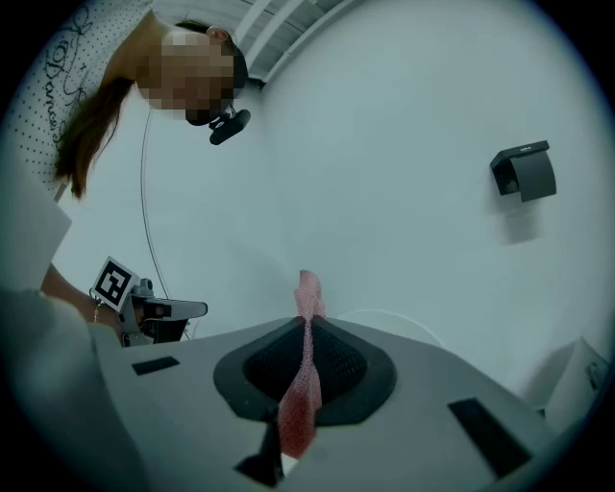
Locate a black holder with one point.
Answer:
(525, 171)

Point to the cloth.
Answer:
(306,370)

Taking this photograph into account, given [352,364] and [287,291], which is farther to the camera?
[287,291]

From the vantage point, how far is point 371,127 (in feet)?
1.47

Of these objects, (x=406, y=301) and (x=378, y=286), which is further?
(x=378, y=286)

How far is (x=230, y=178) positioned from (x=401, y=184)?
0.87 meters

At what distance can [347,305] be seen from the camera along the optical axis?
2.234ft

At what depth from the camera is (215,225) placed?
67.7cm

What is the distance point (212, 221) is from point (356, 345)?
2.680 ft

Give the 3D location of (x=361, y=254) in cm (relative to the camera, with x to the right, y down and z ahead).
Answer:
(22.3, 3.7, 59.1)

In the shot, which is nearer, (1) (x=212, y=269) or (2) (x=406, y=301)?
(2) (x=406, y=301)

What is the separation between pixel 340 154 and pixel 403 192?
12.49 inches

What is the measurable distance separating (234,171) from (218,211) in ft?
0.95

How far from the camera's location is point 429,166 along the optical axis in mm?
353

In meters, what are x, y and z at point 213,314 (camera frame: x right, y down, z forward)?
(-0.468, 0.342, 0.603)

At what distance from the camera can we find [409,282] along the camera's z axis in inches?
18.26

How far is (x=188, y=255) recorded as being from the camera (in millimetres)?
568

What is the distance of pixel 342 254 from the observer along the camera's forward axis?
0.66 meters

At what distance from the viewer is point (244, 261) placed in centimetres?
76.0
